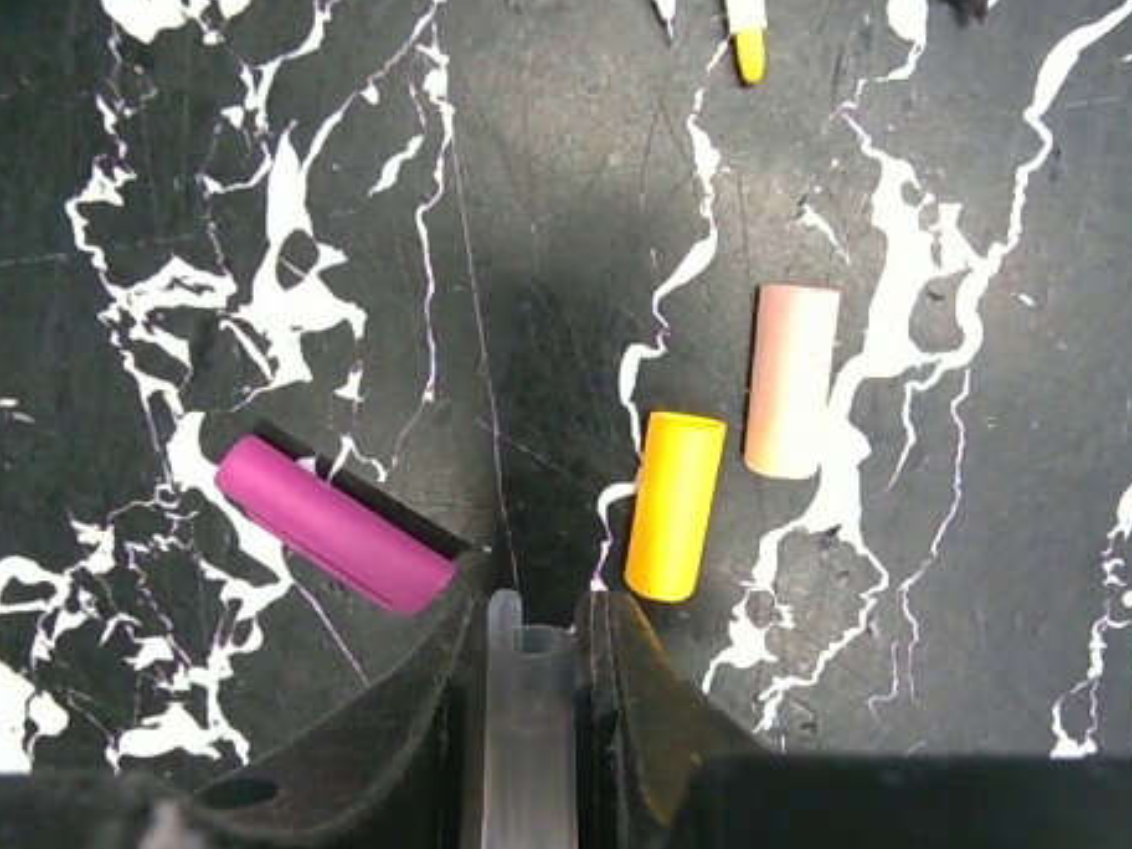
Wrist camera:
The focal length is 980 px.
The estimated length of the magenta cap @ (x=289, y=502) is 4.1 centimetres.
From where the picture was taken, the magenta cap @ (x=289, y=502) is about 16.1 centimetres away.
